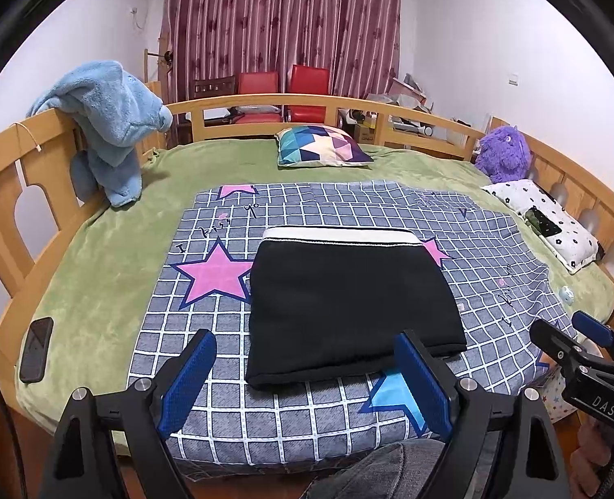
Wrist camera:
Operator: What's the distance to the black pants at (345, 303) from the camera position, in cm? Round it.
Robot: 34 cm
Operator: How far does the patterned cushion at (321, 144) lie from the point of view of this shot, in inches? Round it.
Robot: 35 in
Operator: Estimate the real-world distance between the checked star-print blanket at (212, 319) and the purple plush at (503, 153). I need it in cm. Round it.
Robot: 156 cm
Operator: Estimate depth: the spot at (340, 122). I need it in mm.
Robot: 1833 mm
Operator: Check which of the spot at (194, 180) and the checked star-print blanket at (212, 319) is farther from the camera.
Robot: The spot at (194, 180)
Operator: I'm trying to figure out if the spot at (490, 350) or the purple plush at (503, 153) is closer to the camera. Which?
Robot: The spot at (490, 350)
